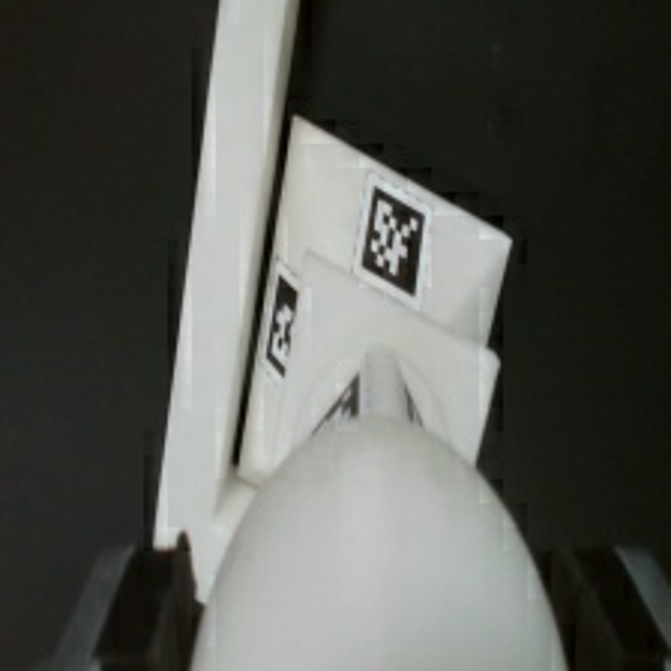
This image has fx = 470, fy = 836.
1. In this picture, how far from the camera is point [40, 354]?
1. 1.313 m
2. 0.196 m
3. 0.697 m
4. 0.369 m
2
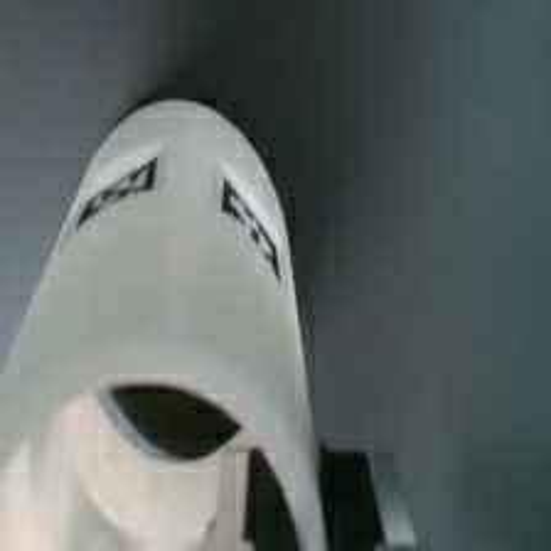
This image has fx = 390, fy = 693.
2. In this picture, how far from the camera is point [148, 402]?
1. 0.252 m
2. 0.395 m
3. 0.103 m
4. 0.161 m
4
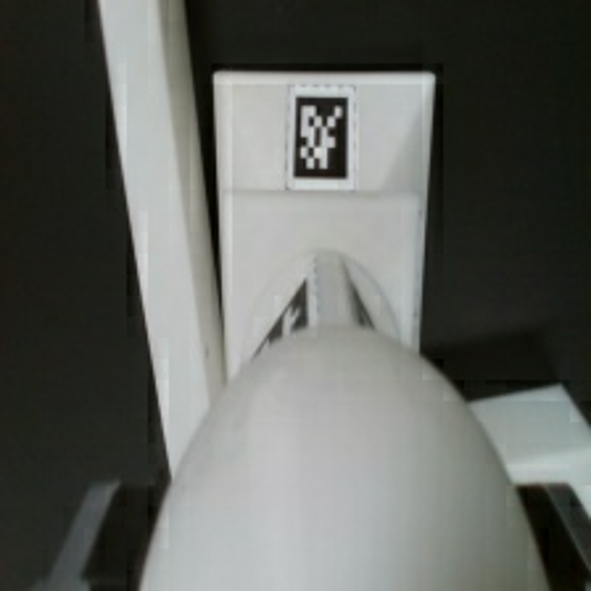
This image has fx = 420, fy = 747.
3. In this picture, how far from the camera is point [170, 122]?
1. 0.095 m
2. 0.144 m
2
